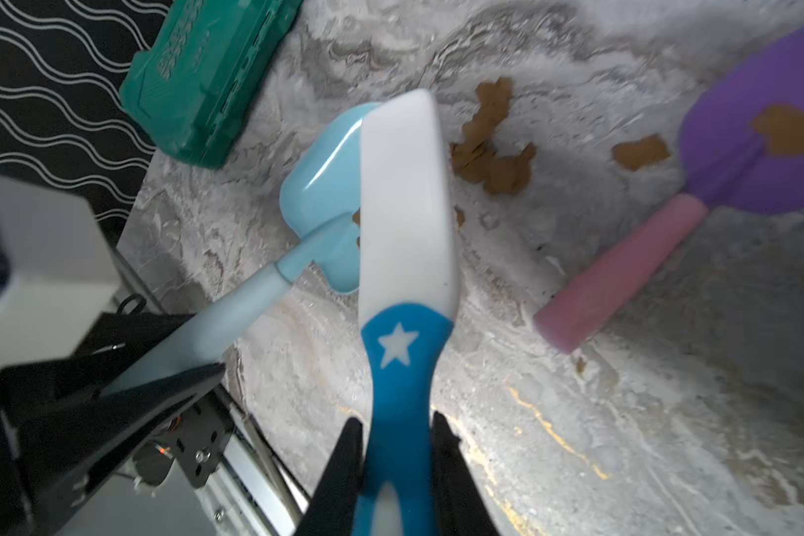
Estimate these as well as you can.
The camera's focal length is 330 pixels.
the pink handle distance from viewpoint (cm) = 17.3
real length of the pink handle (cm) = 10.5
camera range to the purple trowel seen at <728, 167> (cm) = 17.7
